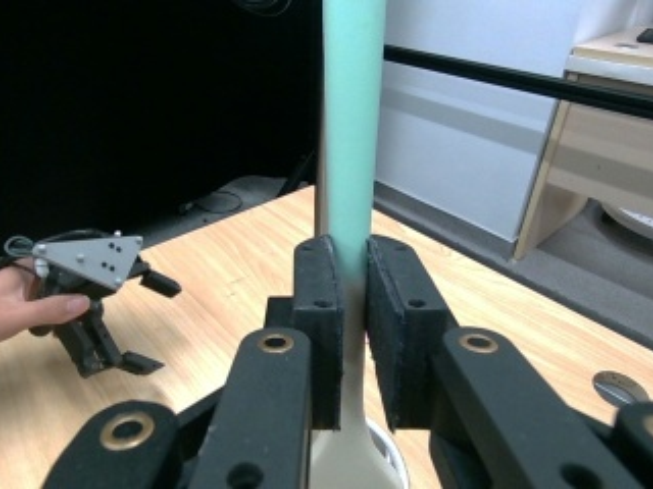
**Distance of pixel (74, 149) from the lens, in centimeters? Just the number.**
141.0

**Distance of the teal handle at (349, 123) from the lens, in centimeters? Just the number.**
8.9

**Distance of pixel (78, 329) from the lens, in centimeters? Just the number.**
38.1

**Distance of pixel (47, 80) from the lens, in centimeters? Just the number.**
127.1

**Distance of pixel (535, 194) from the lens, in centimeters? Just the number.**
152.9

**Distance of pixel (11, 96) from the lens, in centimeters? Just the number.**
122.7

